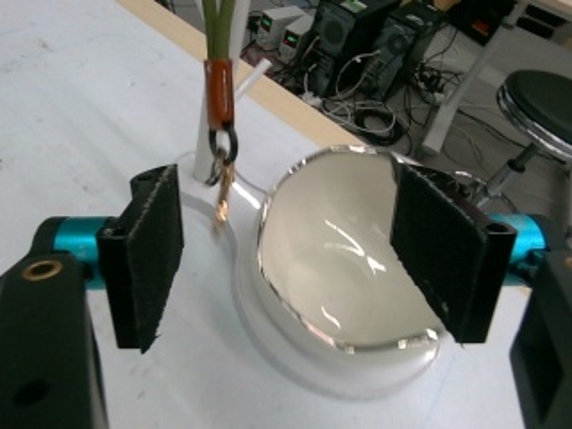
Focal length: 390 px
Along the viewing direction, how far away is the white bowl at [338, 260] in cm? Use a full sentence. The white bowl at [338, 260] appears at a camera distance of 30cm.
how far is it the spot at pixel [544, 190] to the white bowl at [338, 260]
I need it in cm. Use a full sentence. The distance separating the spot at pixel [544, 190] and the white bowl at [338, 260] is roughly 166cm.
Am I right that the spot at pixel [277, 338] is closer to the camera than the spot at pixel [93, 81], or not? Yes.
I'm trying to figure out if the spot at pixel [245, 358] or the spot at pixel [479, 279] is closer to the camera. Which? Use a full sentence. In the depth comparison of the spot at pixel [245, 358] and the spot at pixel [479, 279], the closer one is the spot at pixel [479, 279].
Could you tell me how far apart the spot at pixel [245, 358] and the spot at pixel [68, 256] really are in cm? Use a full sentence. The spot at pixel [68, 256] lies at a distance from the spot at pixel [245, 358] of about 21cm.
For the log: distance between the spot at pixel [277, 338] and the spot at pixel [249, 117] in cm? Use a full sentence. The spot at pixel [249, 117] lies at a distance from the spot at pixel [277, 338] of about 25cm.
